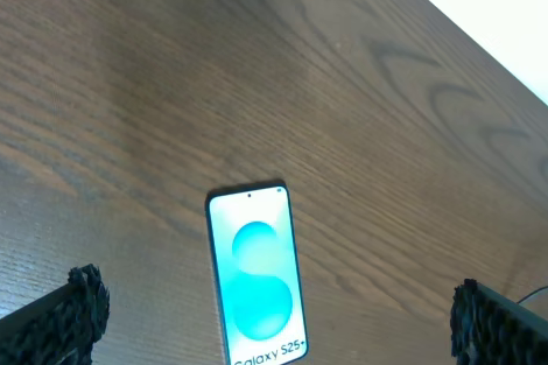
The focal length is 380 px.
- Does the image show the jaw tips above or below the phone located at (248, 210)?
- The jaw tips appear below the phone located at (248, 210) in the image.
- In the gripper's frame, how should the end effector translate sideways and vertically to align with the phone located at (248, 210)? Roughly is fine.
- You'd move 0.03 m left and 0.10 m down.
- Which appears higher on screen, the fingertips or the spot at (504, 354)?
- The fingertips are higher in the picture.
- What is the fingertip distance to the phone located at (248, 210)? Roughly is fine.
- About 0.23 m straight-line.
